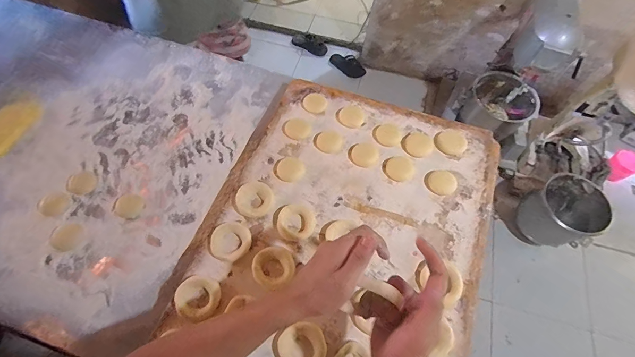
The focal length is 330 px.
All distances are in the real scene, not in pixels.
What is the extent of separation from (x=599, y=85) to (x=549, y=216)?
56.9 cm

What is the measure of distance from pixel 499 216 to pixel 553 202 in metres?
0.233

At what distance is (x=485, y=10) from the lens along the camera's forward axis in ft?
5.034

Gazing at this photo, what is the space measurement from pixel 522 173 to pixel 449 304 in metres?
1.398

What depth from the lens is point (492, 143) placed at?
0.640 meters

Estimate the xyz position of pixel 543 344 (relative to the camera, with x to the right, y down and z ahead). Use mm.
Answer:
(900, 662, 1354)

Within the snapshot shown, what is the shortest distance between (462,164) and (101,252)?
65.8 cm

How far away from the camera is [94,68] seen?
71.9 cm

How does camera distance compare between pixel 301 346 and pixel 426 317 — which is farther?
pixel 301 346

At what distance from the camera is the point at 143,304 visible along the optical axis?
1.706 feet

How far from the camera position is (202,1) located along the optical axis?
107.6cm

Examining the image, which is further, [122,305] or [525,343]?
[525,343]

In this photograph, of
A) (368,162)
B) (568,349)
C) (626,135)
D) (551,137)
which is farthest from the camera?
(626,135)

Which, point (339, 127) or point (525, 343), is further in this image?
point (525, 343)

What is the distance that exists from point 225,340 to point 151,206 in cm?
32.3

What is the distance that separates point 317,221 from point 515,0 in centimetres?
153.8

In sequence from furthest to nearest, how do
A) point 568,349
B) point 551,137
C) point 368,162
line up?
1. point 551,137
2. point 568,349
3. point 368,162

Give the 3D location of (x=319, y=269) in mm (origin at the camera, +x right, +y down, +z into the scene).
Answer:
(1, 102, 372)

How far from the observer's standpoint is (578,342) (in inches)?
53.54

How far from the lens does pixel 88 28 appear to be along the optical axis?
782 mm

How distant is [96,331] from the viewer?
493mm

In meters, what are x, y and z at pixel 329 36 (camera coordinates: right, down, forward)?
(0.071, -0.924, 2.108)

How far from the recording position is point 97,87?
2.296 feet
